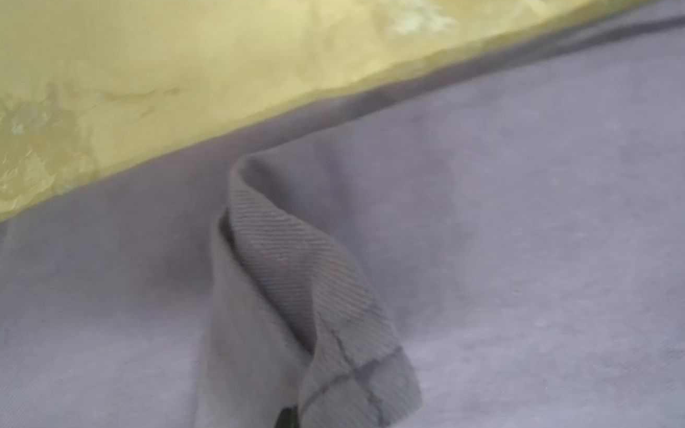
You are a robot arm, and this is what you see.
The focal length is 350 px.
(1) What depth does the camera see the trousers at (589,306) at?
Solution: It's roughly 12.0 cm from the lens.
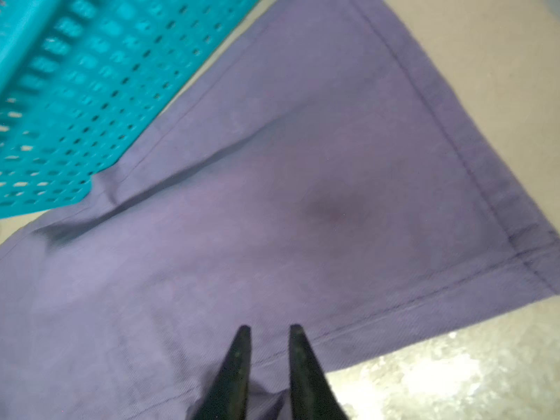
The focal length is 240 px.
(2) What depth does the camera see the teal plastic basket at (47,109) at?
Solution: It's roughly 12.0 cm from the lens.
